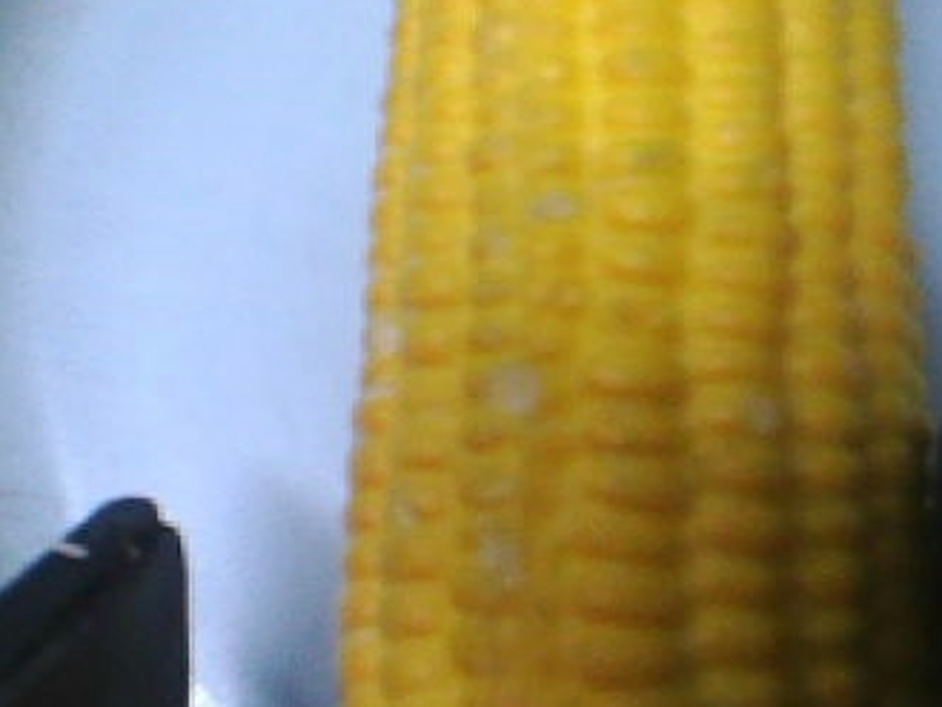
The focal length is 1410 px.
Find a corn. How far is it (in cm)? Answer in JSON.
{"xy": [639, 682], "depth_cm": 10.0}
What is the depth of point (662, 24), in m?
0.115
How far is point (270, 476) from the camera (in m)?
0.150
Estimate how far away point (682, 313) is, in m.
0.108
